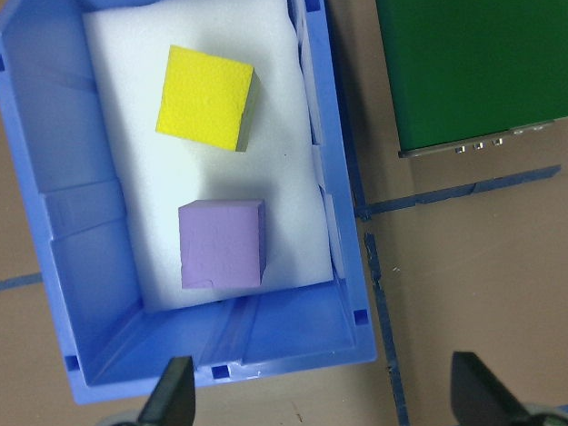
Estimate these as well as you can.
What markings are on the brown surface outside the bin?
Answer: Dark blue strips, like tape.
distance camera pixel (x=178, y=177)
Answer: 36.0 cm
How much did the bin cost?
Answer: Can't tell from the photo.
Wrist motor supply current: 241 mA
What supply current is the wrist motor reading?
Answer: The wrist motor supply current reads 241 mA.
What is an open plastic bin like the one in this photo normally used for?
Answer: It is normally used for holding and storing things.
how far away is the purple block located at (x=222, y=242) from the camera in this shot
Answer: 30.5 cm
